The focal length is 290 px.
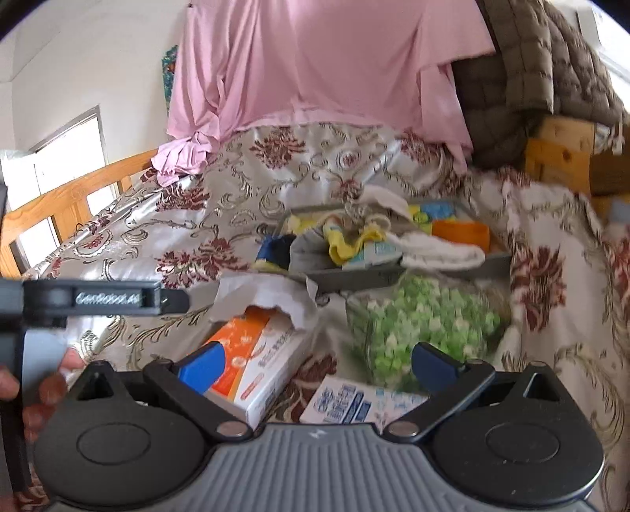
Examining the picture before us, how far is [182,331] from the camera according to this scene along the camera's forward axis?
1.019ft

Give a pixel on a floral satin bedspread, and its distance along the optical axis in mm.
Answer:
(205, 220), 587 mm

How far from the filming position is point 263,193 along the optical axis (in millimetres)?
611

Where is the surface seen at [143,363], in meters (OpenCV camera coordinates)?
(-0.190, 0.096, 0.265)

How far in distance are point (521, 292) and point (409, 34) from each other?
1.011 meters

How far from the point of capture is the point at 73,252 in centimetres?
34.0

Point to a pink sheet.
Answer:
(315, 63)

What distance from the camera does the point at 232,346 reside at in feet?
0.827

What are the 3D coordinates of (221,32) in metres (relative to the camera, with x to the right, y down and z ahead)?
(-0.391, -0.972, 0.823)

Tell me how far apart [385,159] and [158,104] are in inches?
44.25

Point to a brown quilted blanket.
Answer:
[523,71]

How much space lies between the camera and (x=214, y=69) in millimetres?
906

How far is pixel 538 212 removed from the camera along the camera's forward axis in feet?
1.271

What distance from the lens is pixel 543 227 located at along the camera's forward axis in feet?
1.193

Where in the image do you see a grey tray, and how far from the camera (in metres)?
[498,262], 0.334 metres

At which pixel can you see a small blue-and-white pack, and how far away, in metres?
[354,401], 0.215 metres

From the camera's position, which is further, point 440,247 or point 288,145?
point 288,145

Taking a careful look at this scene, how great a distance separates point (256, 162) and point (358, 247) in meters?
0.441

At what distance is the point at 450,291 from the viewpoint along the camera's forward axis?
0.271 m

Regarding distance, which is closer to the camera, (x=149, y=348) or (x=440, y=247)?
(x=149, y=348)

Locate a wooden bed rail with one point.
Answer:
(59, 201)

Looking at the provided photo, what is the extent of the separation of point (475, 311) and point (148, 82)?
1.535 meters

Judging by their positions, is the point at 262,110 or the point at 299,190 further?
the point at 262,110
